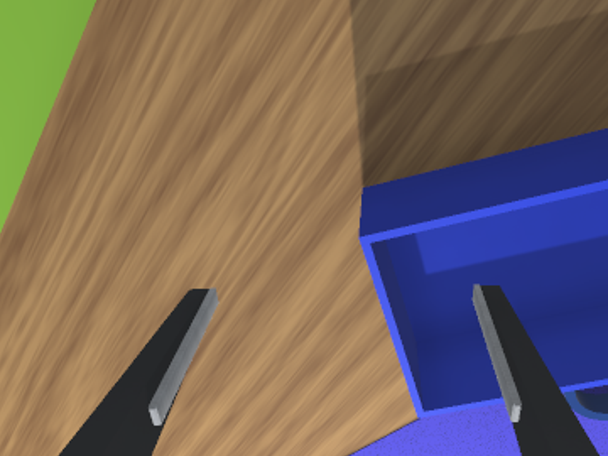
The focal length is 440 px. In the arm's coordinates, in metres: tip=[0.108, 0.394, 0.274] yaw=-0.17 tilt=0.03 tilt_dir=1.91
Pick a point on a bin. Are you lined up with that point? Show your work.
Bin: pixel (607, 250)
Going straight down, the gripper lands at: (364, 107)
Error right in the image: about 0.223 m
Error up in the image: about -0.136 m
Image right, in the arm's axes = (cos(yaw), sin(yaw)) = (cos(-0.17), sin(-0.17)) = (0.986, -0.169)
Image up, in the arm's axes = (-sin(yaw), cos(yaw)) = (0.169, 0.986)
Move = error right * image right + error up * image up = 0.223 * (0.986, -0.169) + (-0.136) * (0.169, 0.986) = (0.197, -0.172) m
New position = tip + move = (0.108, 0.394) + (0.197, -0.172) = (0.305, 0.222) m
Distance to move = sqrt(0.197^2 + (-0.172)^2) = 0.262 m
Lined up (within 0.02 m)? 0.262 >= 0.02, so no
